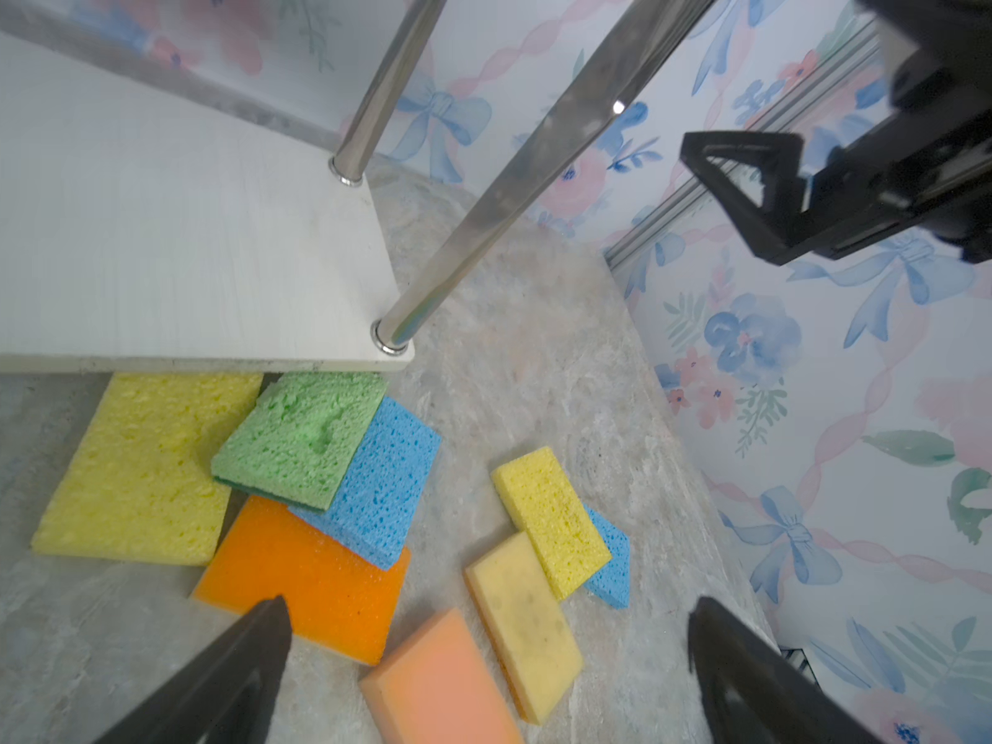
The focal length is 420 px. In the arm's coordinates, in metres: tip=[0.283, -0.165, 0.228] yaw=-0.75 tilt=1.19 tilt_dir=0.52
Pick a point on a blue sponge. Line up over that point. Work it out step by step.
Blue sponge: at (367, 518)
Where the gripper would land: (253, 673)
Error right in the image ≈ 0.039 m
Error up in the image ≈ 0.080 m
Image right, in the arm's axes = (cos(yaw), sin(yaw)) = (cos(-0.75), sin(-0.75)) = (0.732, -0.682)
Image up, in the arm's axes = (-sin(yaw), cos(yaw)) = (0.682, 0.732)
Move = error right * image right + error up * image up = 0.039 * (0.732, -0.682) + 0.080 * (0.682, 0.732) = (0.083, 0.032) m
Target = tip + move = (0.283, -0.165) + (0.083, 0.032) = (0.366, -0.133) m
Distance to move = sqrt(0.083^2 + 0.032^2) = 0.089 m
Lined up to begin with (within 0.02 m)? 0.089 >= 0.02, so no
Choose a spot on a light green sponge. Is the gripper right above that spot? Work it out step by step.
Light green sponge: at (284, 458)
Where the gripper would land: (253, 673)
Error right in the image ≈ -0.023 m (measured in the arm's xy plane; from this camera angle, the point appears right of the landing spot)
Error up in the image ≈ 0.099 m
Image right, in the arm's axes = (cos(yaw), sin(yaw)) = (cos(-0.75), sin(-0.75)) = (0.732, -0.682)
Image up, in the arm's axes = (-sin(yaw), cos(yaw)) = (0.682, 0.732)
Move = error right * image right + error up * image up = -0.023 * (0.732, -0.682) + 0.099 * (0.682, 0.732) = (0.051, 0.088) m
Target = tip + move = (0.283, -0.165) + (0.051, 0.088) = (0.334, -0.077) m
Distance to move = sqrt(0.051^2 + 0.088^2) = 0.102 m
Lined up (within 0.02 m)? 0.102 >= 0.02, so no
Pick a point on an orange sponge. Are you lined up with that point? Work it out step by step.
Orange sponge: at (276, 556)
Where the gripper would land: (253, 673)
Error right in the image ≈ -0.008 m (measured in the arm's xy plane; from this camera angle, the point appears right of the landing spot)
Error up in the image ≈ 0.054 m
Image right, in the arm's axes = (cos(yaw), sin(yaw)) = (cos(-0.75), sin(-0.75)) = (0.732, -0.682)
Image up, in the arm's axes = (-sin(yaw), cos(yaw)) = (0.682, 0.732)
Move = error right * image right + error up * image up = -0.008 * (0.732, -0.682) + 0.054 * (0.682, 0.732) = (0.031, 0.045) m
Target = tip + move = (0.283, -0.165) + (0.031, 0.045) = (0.314, -0.120) m
Distance to move = sqrt(0.031^2 + 0.045^2) = 0.055 m
Lined up (within 0.02 m)? 0.055 >= 0.02, so no
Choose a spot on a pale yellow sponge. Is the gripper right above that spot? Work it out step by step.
Pale yellow sponge: at (540, 500)
Where the gripper would land: (253, 673)
Error right in the image ≈ 0.215 m
Error up in the image ≈ 0.135 m
Image right, in the arm's axes = (cos(yaw), sin(yaw)) = (cos(-0.75), sin(-0.75)) = (0.732, -0.682)
Image up, in the arm's axes = (-sin(yaw), cos(yaw)) = (0.682, 0.732)
Move = error right * image right + error up * image up = 0.215 * (0.732, -0.682) + 0.135 * (0.682, 0.732) = (0.249, -0.048) m
Target = tip + move = (0.283, -0.165) + (0.249, -0.048) = (0.532, -0.213) m
Distance to move = sqrt(0.249^2 + (-0.048)^2) = 0.254 m
Lined up (within 0.02 m)? 0.254 >= 0.02, so no
